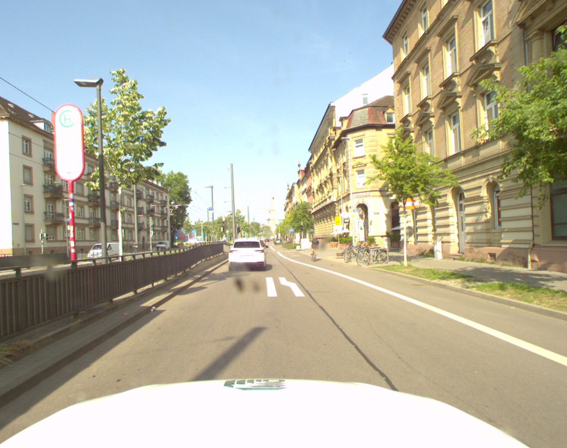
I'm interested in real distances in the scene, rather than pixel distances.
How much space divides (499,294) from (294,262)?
1538 cm

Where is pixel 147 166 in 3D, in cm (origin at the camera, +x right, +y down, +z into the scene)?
(-365, -152, 972)

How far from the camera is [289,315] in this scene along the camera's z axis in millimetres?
7424

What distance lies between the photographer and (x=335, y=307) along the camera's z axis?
835 centimetres

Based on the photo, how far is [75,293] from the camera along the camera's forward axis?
229 inches

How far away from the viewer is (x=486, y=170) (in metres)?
17.2

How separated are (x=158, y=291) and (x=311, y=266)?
1160cm

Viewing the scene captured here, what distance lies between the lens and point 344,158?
46.3 m

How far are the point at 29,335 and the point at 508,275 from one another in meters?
13.4

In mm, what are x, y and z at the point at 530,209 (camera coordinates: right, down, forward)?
(8936, -483, 14627)

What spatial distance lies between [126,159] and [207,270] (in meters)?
7.31

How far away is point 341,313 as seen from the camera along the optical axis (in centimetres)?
763

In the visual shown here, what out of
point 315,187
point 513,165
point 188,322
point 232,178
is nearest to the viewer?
point 188,322

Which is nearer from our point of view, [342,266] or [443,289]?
[443,289]

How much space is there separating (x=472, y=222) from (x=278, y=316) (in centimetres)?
1435

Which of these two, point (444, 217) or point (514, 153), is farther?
point (444, 217)

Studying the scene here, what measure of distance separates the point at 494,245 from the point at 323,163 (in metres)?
46.5

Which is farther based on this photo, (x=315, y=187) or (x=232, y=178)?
(x=315, y=187)

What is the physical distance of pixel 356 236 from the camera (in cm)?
4271

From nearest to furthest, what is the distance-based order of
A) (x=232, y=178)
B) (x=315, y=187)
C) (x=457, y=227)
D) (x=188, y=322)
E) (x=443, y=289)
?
(x=188, y=322)
(x=443, y=289)
(x=457, y=227)
(x=232, y=178)
(x=315, y=187)

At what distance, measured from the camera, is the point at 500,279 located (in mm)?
12150

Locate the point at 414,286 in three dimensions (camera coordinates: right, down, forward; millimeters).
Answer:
(4159, 1999, 12479)

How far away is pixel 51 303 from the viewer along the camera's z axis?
5.12 m
